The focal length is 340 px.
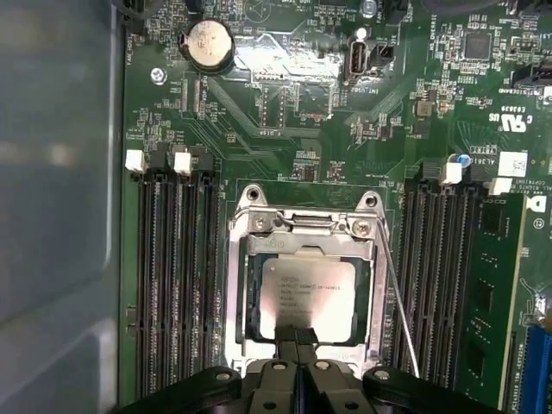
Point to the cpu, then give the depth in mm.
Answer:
(306, 293), 161 mm

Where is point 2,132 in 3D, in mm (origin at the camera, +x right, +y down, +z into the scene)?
(-78, -22, 96)

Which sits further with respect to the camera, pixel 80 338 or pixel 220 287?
pixel 220 287

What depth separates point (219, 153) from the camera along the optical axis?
16.3 cm

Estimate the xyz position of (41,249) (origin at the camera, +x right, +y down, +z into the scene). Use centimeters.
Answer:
(-8.0, 1.3, 11.5)

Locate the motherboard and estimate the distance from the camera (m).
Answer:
(285, 129), 0.163 m

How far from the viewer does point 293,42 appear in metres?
0.159

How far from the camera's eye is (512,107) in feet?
0.529

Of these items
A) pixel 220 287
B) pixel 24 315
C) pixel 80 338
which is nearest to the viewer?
pixel 24 315

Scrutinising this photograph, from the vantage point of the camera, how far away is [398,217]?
0.165 m

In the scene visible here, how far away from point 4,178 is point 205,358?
11.9 cm

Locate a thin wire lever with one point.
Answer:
(398, 293)

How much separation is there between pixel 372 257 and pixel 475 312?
5.3cm

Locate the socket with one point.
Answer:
[238,285]

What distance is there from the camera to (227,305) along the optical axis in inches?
6.59

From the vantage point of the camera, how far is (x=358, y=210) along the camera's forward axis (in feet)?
0.538

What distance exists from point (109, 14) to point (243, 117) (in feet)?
0.241

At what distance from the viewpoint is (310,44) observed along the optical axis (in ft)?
0.523

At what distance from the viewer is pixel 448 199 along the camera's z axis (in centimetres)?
16.0

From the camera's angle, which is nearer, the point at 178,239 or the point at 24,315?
the point at 24,315
